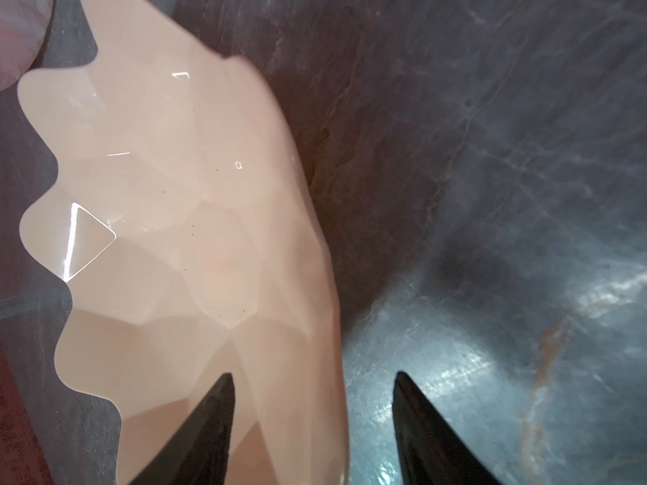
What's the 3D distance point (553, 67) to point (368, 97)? 6 cm.
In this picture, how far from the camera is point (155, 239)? 20 cm.
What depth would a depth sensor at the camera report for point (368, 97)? 12 cm.
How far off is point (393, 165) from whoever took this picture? 12 cm.
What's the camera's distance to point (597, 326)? 10 cm.
